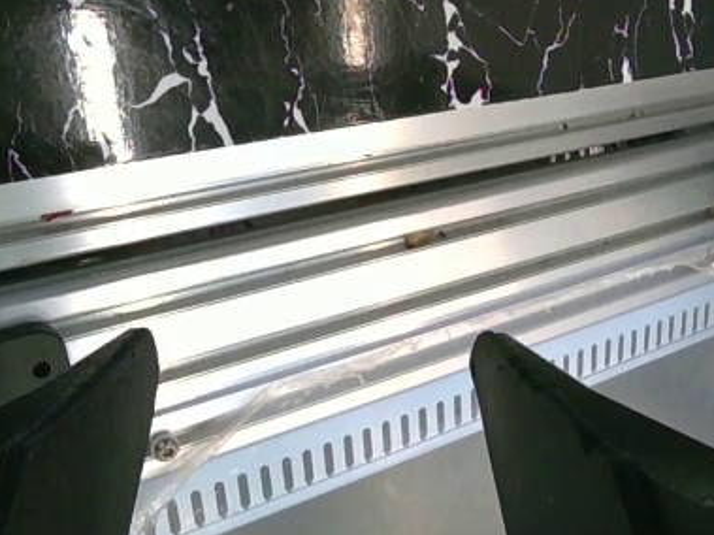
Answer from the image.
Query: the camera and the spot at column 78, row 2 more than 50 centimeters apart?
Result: No.
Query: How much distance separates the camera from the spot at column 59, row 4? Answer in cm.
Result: 24.4 centimeters.
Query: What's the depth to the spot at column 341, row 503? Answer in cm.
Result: 36.0 centimeters.
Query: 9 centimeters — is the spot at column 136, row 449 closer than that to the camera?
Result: No.
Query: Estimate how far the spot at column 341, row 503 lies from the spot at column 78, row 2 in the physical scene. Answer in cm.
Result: 25.2 centimeters.
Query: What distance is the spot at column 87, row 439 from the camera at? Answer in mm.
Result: 105 millimeters.
